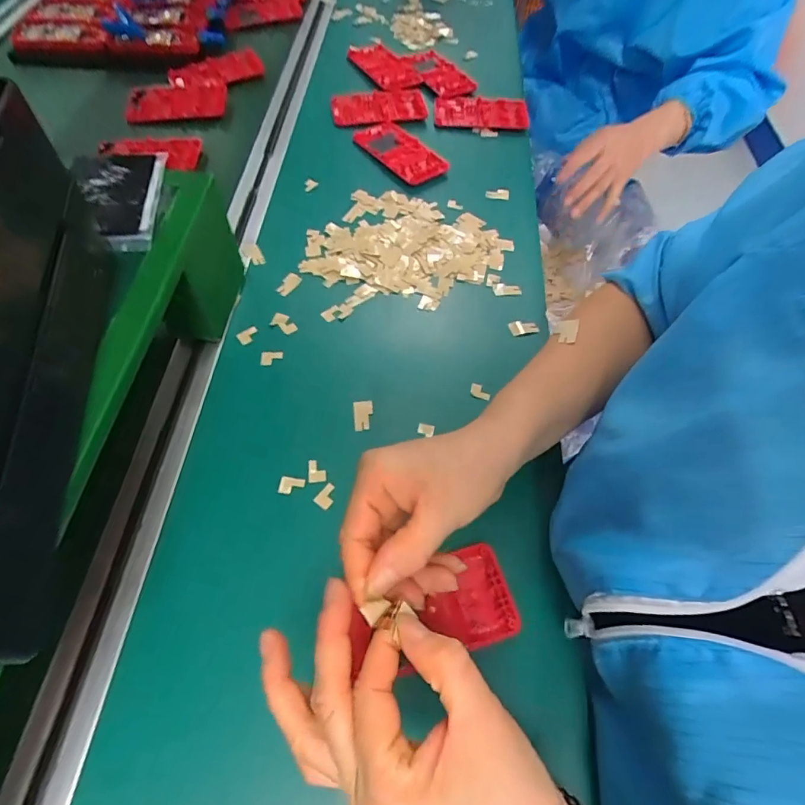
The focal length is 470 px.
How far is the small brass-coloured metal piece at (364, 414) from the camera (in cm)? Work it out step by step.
Opposite edges: (362, 400), (364, 431)
Physical span ~ 2.6 cm
Apparent span = sqrt((364 - 362)**2 + (431 - 400)**2) = 31 px
Depth = focal length * physical span / apparent span = 470 * 2.6 / 31 = 39.4 cm
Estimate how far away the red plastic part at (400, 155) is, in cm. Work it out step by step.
Opposite edges: (367, 127), (435, 179)
Physical span ~ 10.5 cm
Apparent span = sqrt((435 - 367)**2 + (179 - 127)**2) = 86 px
Depth = focal length * physical span / apparent span = 470 * 10.5 / 86 = 57.4 cm
